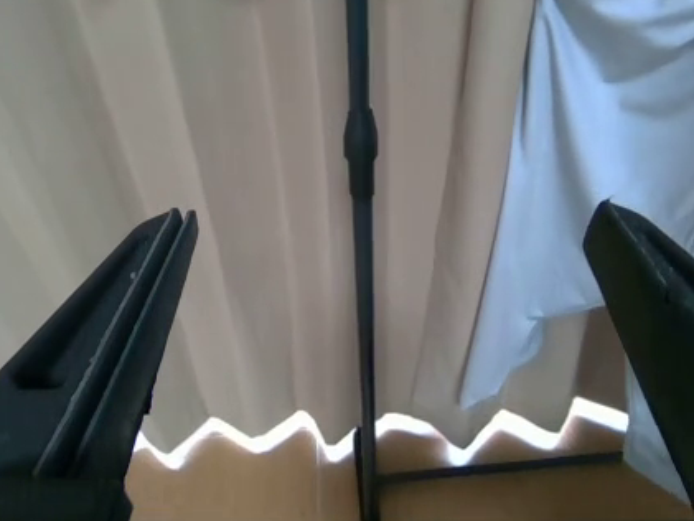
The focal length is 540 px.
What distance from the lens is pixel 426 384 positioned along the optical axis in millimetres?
1132

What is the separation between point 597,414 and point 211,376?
81.9cm

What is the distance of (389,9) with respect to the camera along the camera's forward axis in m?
0.67

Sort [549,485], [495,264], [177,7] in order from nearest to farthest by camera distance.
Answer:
[177,7], [495,264], [549,485]

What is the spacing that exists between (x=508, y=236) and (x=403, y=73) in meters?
0.28

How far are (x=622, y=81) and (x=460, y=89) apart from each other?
0.647ft

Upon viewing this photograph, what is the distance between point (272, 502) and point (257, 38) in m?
0.91

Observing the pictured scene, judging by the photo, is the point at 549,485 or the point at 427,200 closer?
the point at 427,200

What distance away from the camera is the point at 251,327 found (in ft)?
3.16

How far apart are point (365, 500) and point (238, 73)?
2.576ft

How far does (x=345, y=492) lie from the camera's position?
1134 mm

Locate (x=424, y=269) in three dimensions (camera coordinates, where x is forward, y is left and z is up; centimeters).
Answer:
(95.0, -13.8, -1.4)

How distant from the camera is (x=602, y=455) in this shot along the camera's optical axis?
1.14m

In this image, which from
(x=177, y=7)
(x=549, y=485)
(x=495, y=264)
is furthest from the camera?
(x=549, y=485)

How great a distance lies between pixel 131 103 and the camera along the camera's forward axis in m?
0.70

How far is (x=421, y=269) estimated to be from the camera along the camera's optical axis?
95.1cm

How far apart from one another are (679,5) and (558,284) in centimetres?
42.3

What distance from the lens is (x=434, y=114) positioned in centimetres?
75.9

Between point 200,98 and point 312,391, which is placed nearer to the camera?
point 200,98

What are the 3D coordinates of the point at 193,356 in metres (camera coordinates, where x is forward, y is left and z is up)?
(1.065, 0.297, -0.187)

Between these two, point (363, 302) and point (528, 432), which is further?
point (528, 432)

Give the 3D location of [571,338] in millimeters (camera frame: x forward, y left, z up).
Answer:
(990, -414, -143)

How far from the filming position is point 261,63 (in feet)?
2.27
